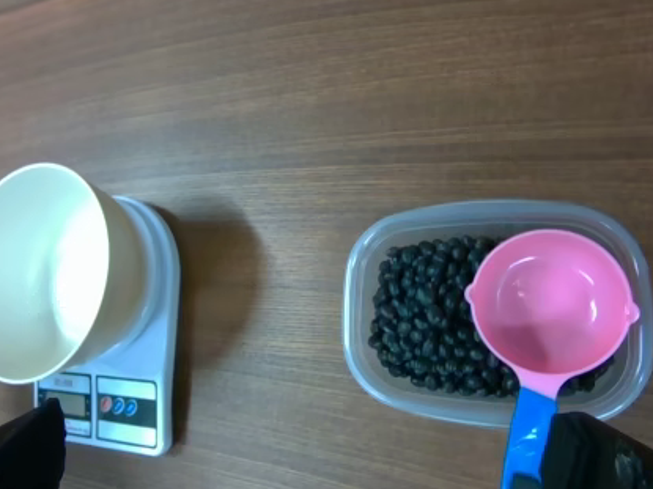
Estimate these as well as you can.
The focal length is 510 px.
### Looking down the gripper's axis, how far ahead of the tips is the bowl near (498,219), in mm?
The bowl near (498,219) is 197 mm ahead.

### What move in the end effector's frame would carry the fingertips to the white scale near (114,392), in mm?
The gripper should go 172 mm left, 220 mm down and 271 mm forward.

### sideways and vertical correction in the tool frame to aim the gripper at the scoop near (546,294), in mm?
The in-plane displacement from the gripper axis to the scoop near (546,294) amounts to 127 mm right and 67 mm down.

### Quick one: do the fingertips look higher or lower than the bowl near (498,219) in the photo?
In the photo, the fingertips appear lower than the bowl near (498,219).

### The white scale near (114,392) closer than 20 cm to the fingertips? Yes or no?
No.

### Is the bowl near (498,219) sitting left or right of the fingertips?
The answer is right.

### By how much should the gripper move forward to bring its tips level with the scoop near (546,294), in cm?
Around 17.2 cm to go.

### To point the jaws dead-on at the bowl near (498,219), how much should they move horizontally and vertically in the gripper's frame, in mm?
In the end effector's frame, pointing the fingers straight at the bowl near (498,219) calls for a shift of 103 mm right and 33 mm down.

